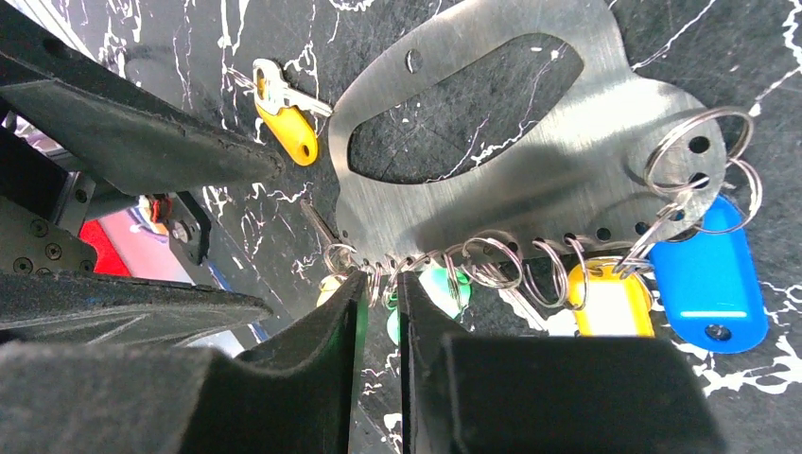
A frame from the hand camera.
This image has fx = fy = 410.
how far to the blue-tagged key seen at (706, 273) from the fingertips
(in cm) Roughly is fine. Answer in JSON.
Answer:
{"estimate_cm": 10}
Let me know the depth of the yellow-tagged key seen at (614, 316). (in cm) Roughly is fine. Answer in JSON.
Answer:
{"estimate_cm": 13}
Does the yellow-tagged key seen at (614, 316) appear on the left or right relative to the tool tip? Answer in JSON.
Answer:
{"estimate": "right"}
